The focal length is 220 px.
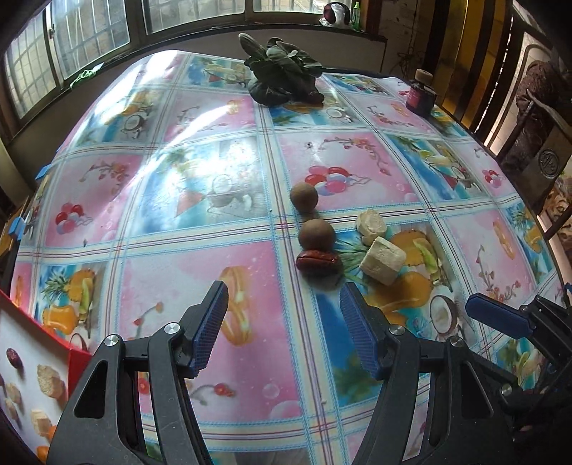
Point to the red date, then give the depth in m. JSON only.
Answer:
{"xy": [317, 262], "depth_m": 0.139}

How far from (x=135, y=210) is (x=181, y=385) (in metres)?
0.186

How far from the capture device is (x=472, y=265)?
0.151 m

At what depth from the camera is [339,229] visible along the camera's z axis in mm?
170

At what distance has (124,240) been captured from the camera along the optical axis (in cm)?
16.2

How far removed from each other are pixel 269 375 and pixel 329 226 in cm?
10.5

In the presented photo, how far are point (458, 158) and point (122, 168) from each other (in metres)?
0.471

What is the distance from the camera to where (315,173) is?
20.5cm

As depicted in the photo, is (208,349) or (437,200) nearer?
(208,349)

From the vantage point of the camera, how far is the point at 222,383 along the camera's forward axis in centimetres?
10.8

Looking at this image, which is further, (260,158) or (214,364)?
(260,158)

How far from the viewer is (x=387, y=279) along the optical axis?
0.134 metres

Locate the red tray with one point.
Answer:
[77, 361]

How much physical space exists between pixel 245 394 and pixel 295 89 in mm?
378

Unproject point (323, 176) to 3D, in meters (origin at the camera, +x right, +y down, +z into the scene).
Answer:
(0.038, -0.055, 0.203)

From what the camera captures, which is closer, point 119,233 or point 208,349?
point 208,349

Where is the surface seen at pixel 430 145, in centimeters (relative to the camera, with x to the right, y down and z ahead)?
(22.1, -13.2, 25.8)

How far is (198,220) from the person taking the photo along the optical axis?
174mm

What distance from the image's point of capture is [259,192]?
0.190 metres
